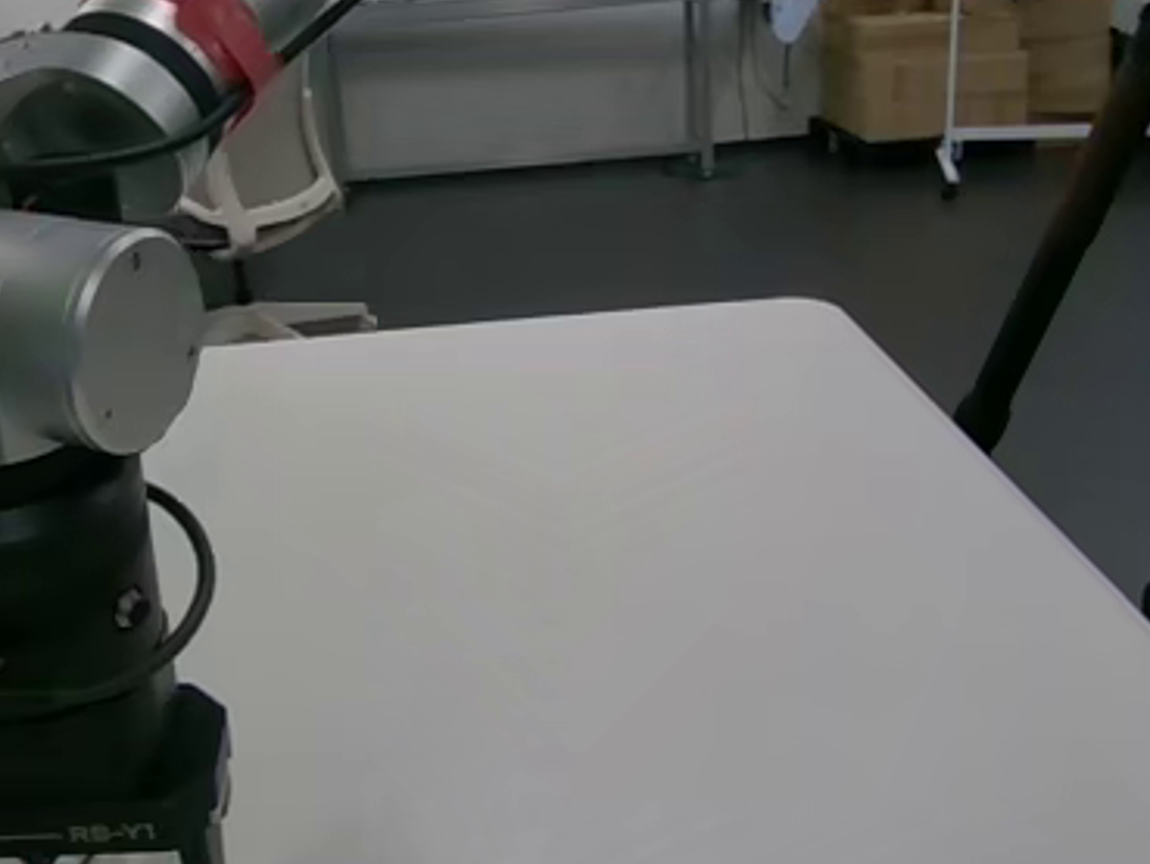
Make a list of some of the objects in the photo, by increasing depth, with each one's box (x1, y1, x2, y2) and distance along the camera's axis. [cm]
1. brown cardboard box: [960, 9, 1022, 59], 471.6 cm
2. brown cardboard box: [823, 53, 947, 143], 479.0 cm
3. brown cardboard box: [1028, 31, 1113, 119], 481.6 cm

